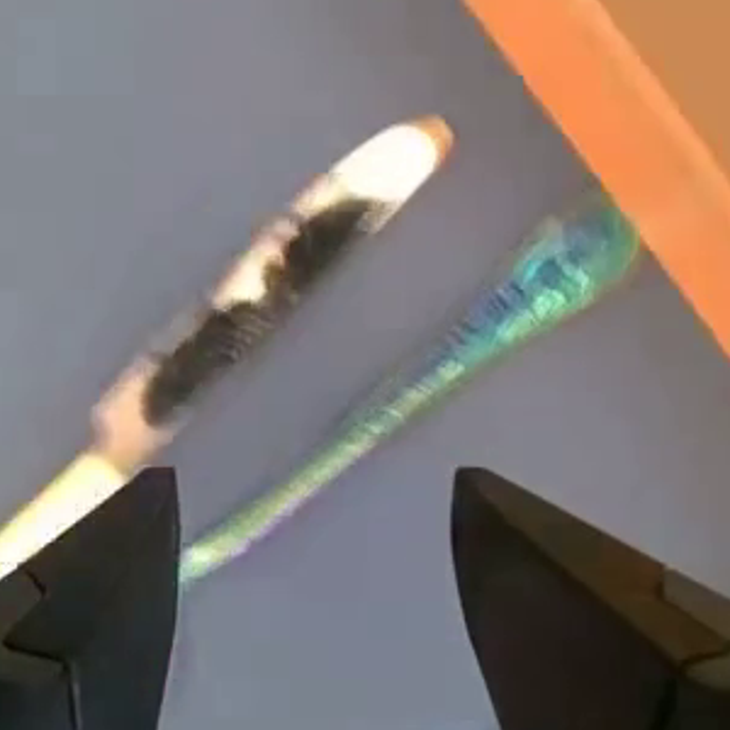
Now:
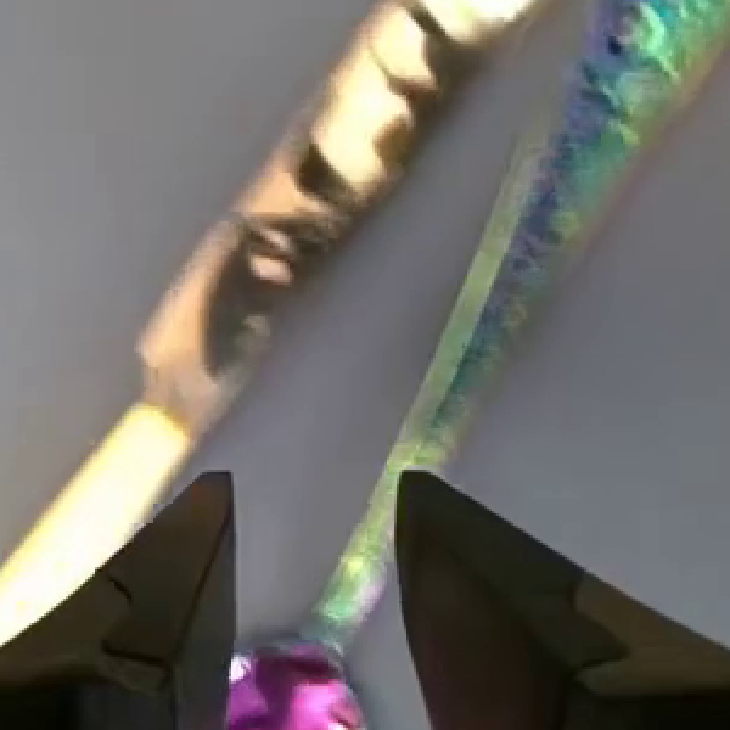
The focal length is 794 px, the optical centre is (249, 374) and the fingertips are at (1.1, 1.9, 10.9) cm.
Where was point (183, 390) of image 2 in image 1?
[124, 444]
